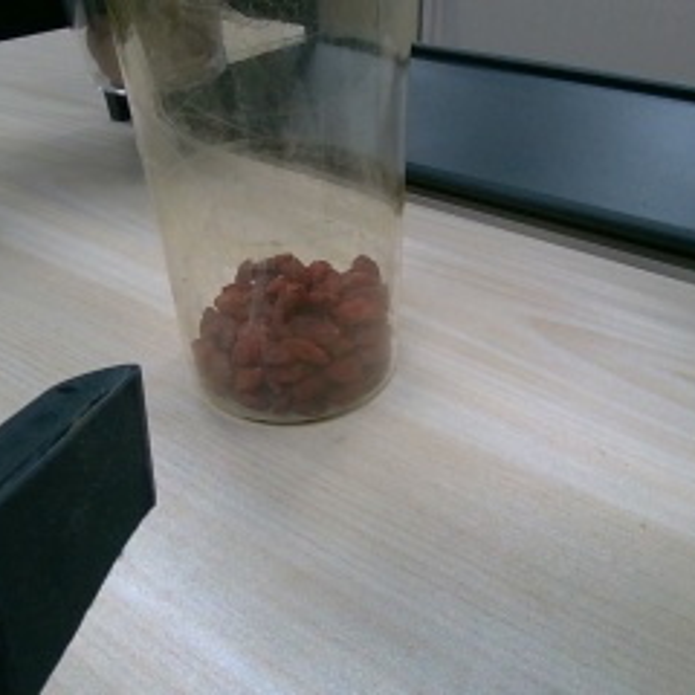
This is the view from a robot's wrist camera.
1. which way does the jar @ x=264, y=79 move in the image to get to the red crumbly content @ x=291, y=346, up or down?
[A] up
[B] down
B
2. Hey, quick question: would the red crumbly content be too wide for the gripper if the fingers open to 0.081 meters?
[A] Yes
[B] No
B
